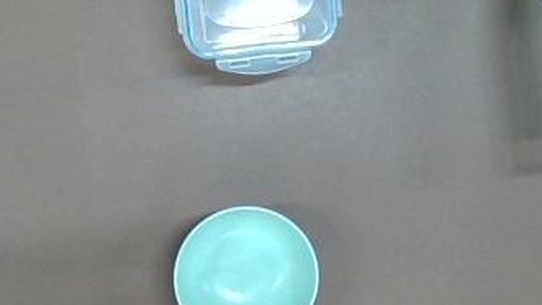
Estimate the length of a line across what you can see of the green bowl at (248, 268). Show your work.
Real size ~ 13.8 cm
Opposite edges: (174, 277), (318, 277)
Size in pixels = 318 - 174 = 144 px
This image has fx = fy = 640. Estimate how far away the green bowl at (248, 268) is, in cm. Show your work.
Depth = focal length * real size / size in pixels = 640 * 13.8 / 144 = 61.3 cm
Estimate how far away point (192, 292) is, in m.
0.618
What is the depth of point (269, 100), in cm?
61.2
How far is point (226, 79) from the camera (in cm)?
60.8
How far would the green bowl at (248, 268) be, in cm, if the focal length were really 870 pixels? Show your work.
Depth = focal length * real size / size in pixels = 870 * 13.8 / 144 = 83.4 cm
